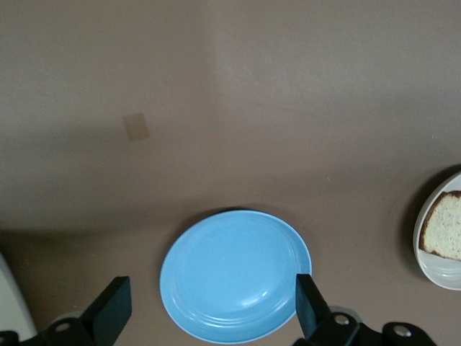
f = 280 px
**Question:** Quick check: fingertips to the bread slice, along the approach axis, how far?
**Answer:** The bread slice is 228 millimeters ahead.

**Question:** how far left or right do the fingers have to go to be in line with the blue plate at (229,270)
**Answer:** My estimate is 5 millimeters right.

**Question:** How far should I advance the hand so its fingertips are level with the blue plate?
**Answer:** Estimated 203 millimeters.

**Question:** In the photo, does the bread slice appear to the left of the hand? Reply YES or NO.
**Answer:** NO

